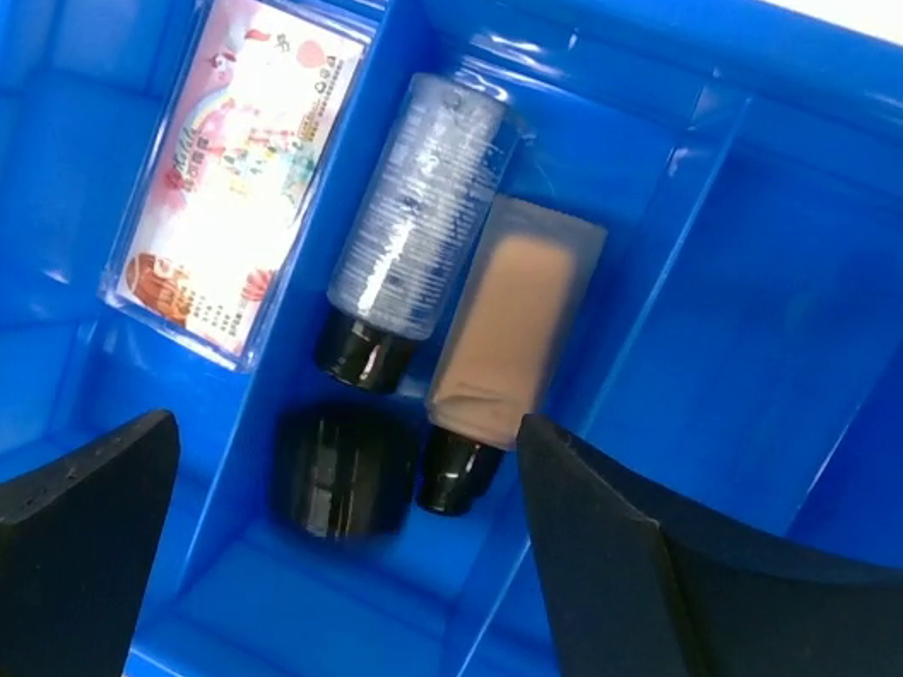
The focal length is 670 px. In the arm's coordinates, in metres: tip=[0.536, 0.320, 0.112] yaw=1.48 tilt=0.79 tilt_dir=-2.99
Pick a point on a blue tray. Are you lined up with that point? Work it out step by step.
Blue tray: at (722, 127)
Where the gripper would land, going straight down: (398, 382)
Error right in the picture ≈ 0.081 m
Error up in the picture ≈ 0.068 m
Picture right, in the arm's axes = (cos(yaw), sin(yaw)) = (cos(1.48), sin(1.48)) = (0.091, 0.996)
Picture up, in the arm's axes = (-sin(yaw), cos(yaw)) = (-0.996, 0.091)
Move = error right × picture right + error up × picture up = 0.081 × (0.091, 0.996) + 0.068 × (-0.996, 0.091) = (-0.060, 0.087) m
New position = tip + move = (0.536, 0.320) + (-0.060, 0.087) = (0.476, 0.407) m
Distance to move = √((-0.060)² + 0.087²) = 0.106 m
Lined up (within 0.02 m)? 0.106 ≥ 0.02, so no
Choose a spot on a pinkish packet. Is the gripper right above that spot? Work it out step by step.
Pinkish packet: at (271, 72)
Where the gripper would land, going straight down: (398, 382)
Error right in the picture ≈ -0.041 m
Error up in the picture ≈ 0.095 m
Picture right, in the arm's axes = (cos(yaw), sin(yaw)) = (cos(1.48), sin(1.48)) = (0.091, 0.996)
Picture up, in the arm's axes = (-sin(yaw), cos(yaw)) = (-0.996, 0.091)
Move = error right × picture right + error up × picture up = -0.041 × (0.091, 0.996) + 0.095 × (-0.996, 0.091) = (-0.098, -0.032) m
New position = tip + move = (0.536, 0.320) + (-0.098, -0.032) = (0.438, 0.288) m
Distance to move = √((-0.098)² + (-0.032)²) = 0.103 m
Lined up (within 0.02 m)? 0.103 ≥ 0.02, so no
